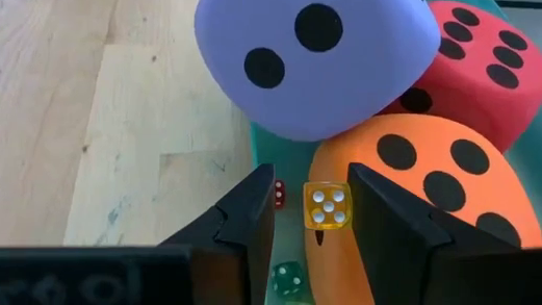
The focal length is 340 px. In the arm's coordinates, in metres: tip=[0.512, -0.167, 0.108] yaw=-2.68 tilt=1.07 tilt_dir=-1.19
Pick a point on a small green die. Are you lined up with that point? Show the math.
Small green die: at (286, 279)
Where the gripper would land, going straight down: (310, 178)
Offset right in the picture ≈ 0.006 m (measured in the arm's xy plane; from this camera angle, the point appears left of the landing spot)
Offset up in the picture ≈ -0.005 m
Picture right, in the arm's axes = (cos(yaw), sin(yaw)) = (cos(-2.68), sin(-2.68)) = (-0.895, -0.445)
Picture up, in the arm's axes = (-sin(yaw), cos(yaw)) = (0.445, -0.895)
Move = offset right · picture right + offset up · picture up = 0.006 · (-0.895, -0.445) + (-0.005) · (0.445, -0.895) = (-0.008, 0.002) m
New position = tip + move = (0.512, -0.167) + (-0.008, 0.002) = (0.504, -0.165) m
Length of the move = √((-0.008)² + 0.002²) = 0.008 m
Lined up (within 0.02 m)? 0.008 < 0.02, so yes
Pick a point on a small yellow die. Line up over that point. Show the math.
Small yellow die: at (327, 206)
Where the gripper would land, going straight down: (310, 178)
Offset right in the picture ≈ 0.004 m
Offset up in the picture ≈ -0.011 m
Picture right, in the arm's axes = (cos(yaw), sin(yaw)) = (cos(-2.68), sin(-2.68)) = (-0.895, -0.445)
Picture up, in the arm's axes = (-sin(yaw), cos(yaw)) = (0.445, -0.895)
Move = offset right · picture right + offset up · picture up = 0.004 · (-0.895, -0.445) + (-0.011) · (0.445, -0.895) = (-0.008, 0.008) m
New position = tip + move = (0.512, -0.167) + (-0.008, 0.008) = (0.504, -0.159) m
Length of the move = √((-0.008)² + 0.008²) = 0.011 m
Lined up to begin with (within 0.02 m)? 0.011 < 0.02, so yes
